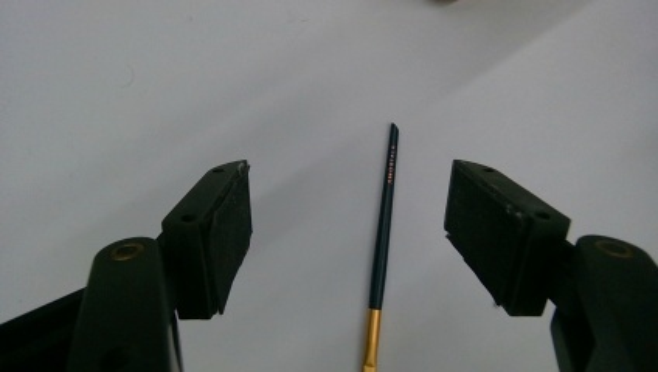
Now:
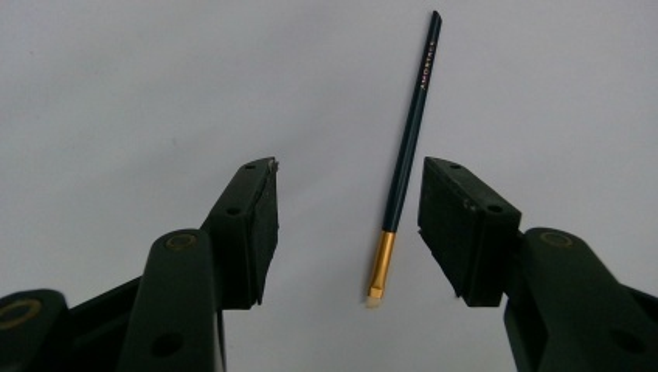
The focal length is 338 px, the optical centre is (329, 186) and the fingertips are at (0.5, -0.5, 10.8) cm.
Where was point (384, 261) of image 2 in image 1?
[373, 338]
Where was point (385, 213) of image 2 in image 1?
[370, 291]
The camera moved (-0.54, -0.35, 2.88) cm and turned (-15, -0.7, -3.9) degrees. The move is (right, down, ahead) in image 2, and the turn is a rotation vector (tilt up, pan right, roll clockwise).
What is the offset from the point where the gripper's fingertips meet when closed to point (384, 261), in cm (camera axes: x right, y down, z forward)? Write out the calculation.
Match in image 1: (373, 338)
Lens distortion: small
Corrected for the turn = (373, 338) rotated by (15, 0.7, 3.9) degrees = (367, 244)
Parallax in x = 367 - 384 = -17 px
Pixels from centre = 367 - 329 = 38 px
Depth = (focal length * move right - pixels from centre * move ahead) / parallax = (338 * (-0.54) - 38 * 2.88) / (-17) = (-182.52 - 109.44) / (-17) = -291.96 / (-17) = 17.2 cm
Right of the camera = (x - centre x) * depth / focal length = (384 - 329) * 17.2 / 338 = 2.8 cm
Down from the camera = (y - centre y) * depth / focal length = (261 - 186) * 17.2 / 338 = 3.8 cm
From the fingertips = (right, down, depth) - fingertips = (2.8, 3.8, 17.2) - (0.5, -0.5, 10.8) = (2.3, 4.3, 6.4) cm
Between the fingers? no
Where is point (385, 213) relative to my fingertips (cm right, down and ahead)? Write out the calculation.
Match in image 1: (370, 291)
Lens distortion: small
Corrected for the turn = (370, 291) rotated by (15, 0.7, 3.9) degrees = (368, 202)
Parallax in x = 368 - 385 = -17 px
Pixels from centre = 368 - 329 = 39 px
Depth = (focal length * move right - pixels from centre * move ahead) / parallax = (338 * (-0.54) - 39 * 2.88) / (-17) = (-182.52 - 112.32) / (-17) = -294.84 / (-17) = 17.3 cm
Right of the camera = (x - centre x) * depth / focal length = (385 - 329) * 17.3 / 338 = 2.9 cm
Down from the camera = (y - centre y) * depth / focal length = (213 - 186) * 17.3 / 338 = 1.4 cm
From the fingertips = (right, down, depth) - fingertips = (2.9, 1.4, 17.3) - (0.5, -0.5, 10.8) = (2.4, 1.9, 6.5) cm
Between the fingers? no
